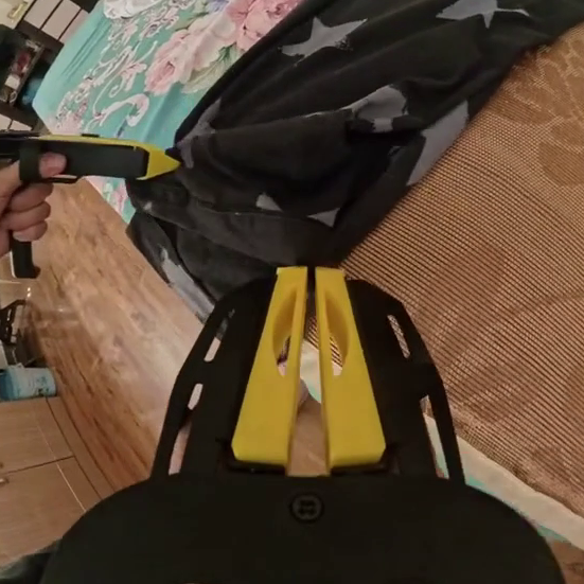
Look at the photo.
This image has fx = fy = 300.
[request] From this vantage point, how far off is the spot at (94, 455) (centimetres)?
[reply] 120.6 centimeters from the camera.
[request] Estimate the distance from the camera to the spot at (60, 313). Use centimetres.
[reply] I'd estimate 143.6 centimeters.
[request] Which of the spot at (462, 409) and the spot at (214, 381) is the camera farther from?
[reply] The spot at (462, 409) sits farther back.
